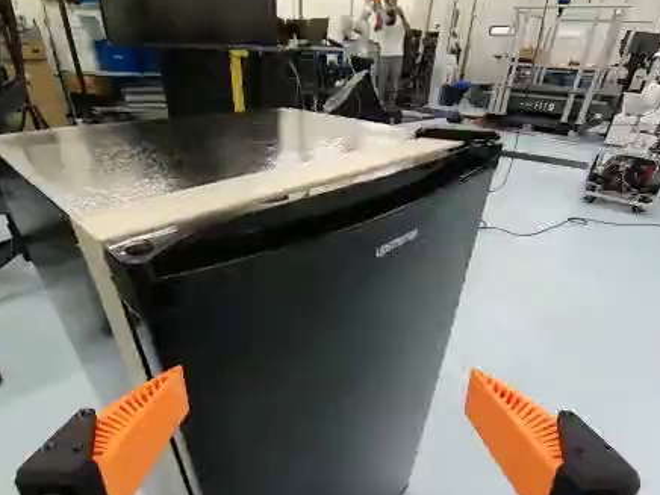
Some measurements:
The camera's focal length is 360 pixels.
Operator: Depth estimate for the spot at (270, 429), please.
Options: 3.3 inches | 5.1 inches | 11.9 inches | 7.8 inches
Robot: 11.9 inches
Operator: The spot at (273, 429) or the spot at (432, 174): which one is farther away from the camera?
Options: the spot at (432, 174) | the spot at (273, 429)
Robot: the spot at (432, 174)
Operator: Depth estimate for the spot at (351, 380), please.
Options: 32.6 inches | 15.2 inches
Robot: 15.2 inches
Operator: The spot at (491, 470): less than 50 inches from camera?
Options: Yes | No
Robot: Yes
